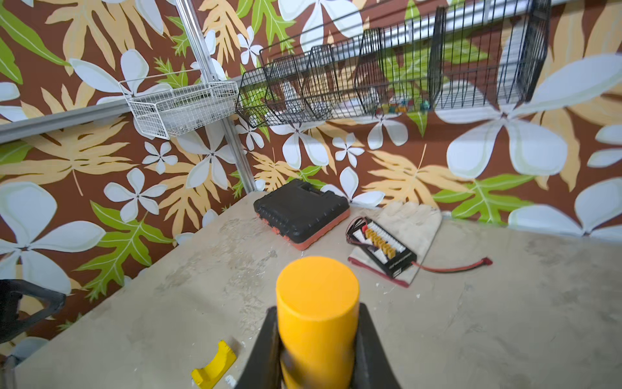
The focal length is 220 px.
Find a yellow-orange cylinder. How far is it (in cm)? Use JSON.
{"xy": [318, 302], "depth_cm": 6.9}
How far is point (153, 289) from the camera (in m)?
0.564
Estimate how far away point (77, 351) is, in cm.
45.9
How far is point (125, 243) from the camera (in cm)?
63.6
